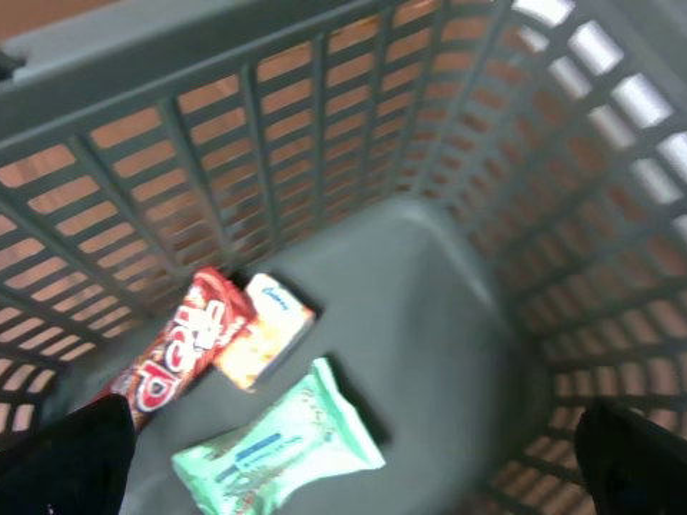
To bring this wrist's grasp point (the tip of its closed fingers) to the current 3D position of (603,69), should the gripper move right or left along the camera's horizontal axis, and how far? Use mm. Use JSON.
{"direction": "right", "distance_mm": 127}

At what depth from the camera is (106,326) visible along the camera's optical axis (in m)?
0.323

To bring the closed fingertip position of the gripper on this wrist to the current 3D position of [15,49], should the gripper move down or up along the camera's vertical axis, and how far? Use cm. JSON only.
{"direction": "up", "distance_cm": 10.0}

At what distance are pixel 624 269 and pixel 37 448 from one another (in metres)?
0.294

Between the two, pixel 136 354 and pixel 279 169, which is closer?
pixel 279 169

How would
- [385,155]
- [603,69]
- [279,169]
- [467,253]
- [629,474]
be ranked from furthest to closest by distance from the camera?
[467,253] → [385,155] → [279,169] → [603,69] → [629,474]

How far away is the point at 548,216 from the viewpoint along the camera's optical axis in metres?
0.303

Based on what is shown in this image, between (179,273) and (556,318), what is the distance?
276mm

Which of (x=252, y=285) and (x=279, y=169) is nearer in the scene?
(x=279, y=169)

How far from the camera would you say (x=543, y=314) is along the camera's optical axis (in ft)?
1.173

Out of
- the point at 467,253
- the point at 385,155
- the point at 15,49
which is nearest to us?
the point at 15,49

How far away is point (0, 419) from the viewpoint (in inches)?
11.56

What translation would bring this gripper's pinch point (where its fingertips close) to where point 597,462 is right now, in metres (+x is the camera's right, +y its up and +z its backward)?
(0.047, -0.005, 0.008)

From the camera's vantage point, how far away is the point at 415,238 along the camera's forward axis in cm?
40.7

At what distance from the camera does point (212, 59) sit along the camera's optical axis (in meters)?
0.180

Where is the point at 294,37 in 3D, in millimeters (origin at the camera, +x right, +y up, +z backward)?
(-20, 91, -193)

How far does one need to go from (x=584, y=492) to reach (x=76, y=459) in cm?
28.1

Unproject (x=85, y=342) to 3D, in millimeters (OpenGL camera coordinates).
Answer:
(-179, -59, -325)

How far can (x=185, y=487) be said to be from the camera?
33.2 cm

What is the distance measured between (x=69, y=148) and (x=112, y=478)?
0.136 m

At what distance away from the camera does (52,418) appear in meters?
0.335

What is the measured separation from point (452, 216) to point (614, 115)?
17.6cm

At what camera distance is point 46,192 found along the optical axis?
19.2 centimetres

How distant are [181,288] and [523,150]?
0.828 feet

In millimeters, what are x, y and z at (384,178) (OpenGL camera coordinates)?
(32, 62, -366)

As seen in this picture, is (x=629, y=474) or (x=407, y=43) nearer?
(x=629, y=474)

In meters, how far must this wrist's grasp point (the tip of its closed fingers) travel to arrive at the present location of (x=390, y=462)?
0.282
